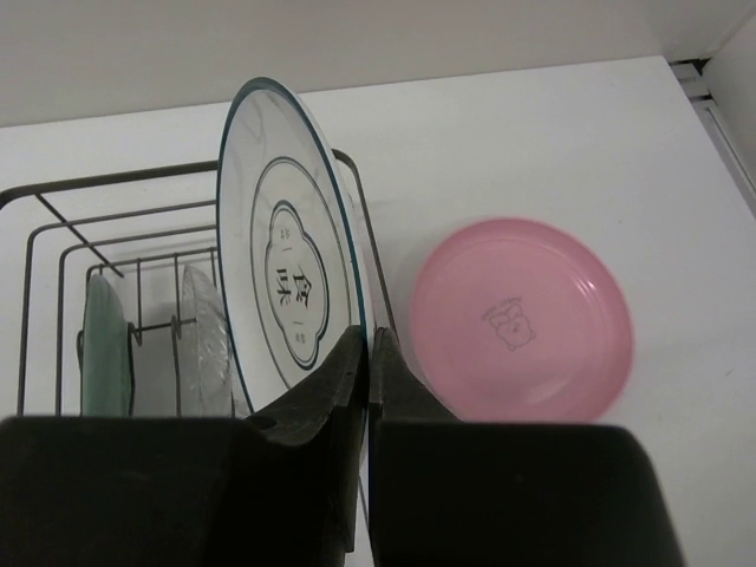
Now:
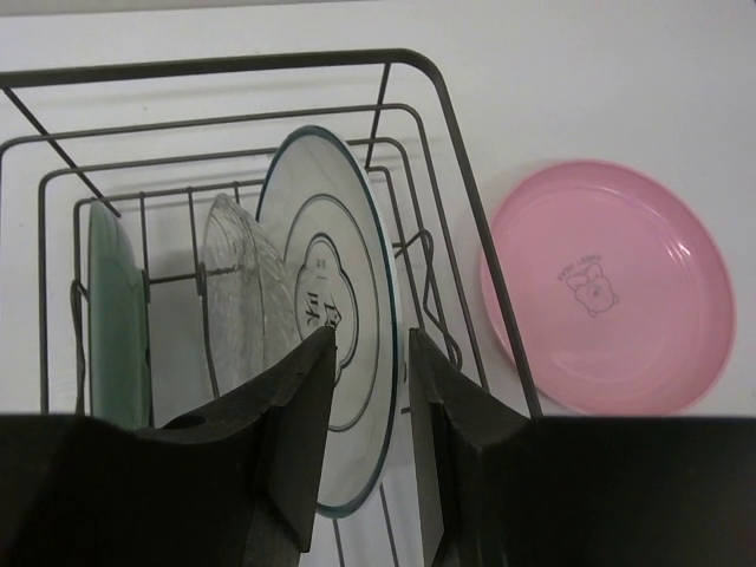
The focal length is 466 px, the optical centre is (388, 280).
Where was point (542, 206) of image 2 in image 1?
[468, 257]
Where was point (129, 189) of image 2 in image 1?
[130, 255]
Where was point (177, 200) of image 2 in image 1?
[167, 262]
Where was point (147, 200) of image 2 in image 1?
[142, 264]
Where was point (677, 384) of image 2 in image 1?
[584, 406]
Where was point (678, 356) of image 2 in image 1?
[587, 381]
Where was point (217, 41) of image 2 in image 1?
[202, 135]
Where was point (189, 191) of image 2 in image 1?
[175, 256]
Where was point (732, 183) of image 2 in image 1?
[642, 230]
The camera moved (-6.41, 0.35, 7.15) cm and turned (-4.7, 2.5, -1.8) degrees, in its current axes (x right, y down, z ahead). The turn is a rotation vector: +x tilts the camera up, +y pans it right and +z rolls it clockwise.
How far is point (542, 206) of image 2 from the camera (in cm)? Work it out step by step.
Same point in image 1: (468, 257)
Lens distortion: small
Without the rotation = (468, 257) rotated by (4.7, -2.5, 1.8) degrees = (449, 221)
Disparity in x = 449 - 542 = -93 px
Pixels from centre = 449 - 388 = 61 px
Depth = (focal length · move right - pixels from centre · move ahead) / disparity = (466 · (-6.41) - 61 · 7.15) / (-93) = (-2987.06 - 436.15) / (-93) = -3423.21 / (-93) = 36.8 cm
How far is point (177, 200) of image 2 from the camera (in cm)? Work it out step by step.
Same point in image 1: (167, 262)
Lens distortion: small
Without the rotation = (167, 262) rotated by (4.7, -2.5, 1.8) degrees = (141, 215)
Disparity in x = 141 - 177 = -36 px
Pixels from centre = 141 - 388 = -247 px
Depth = (focal length · move right - pixels from centre · move ahead) / disparity = (466 · (-6.41) - (-247) · 7.15) / (-36) = (-2987.06 - (-1766.05)) / (-36) = -1221.01 / (-36) = 33.9 cm
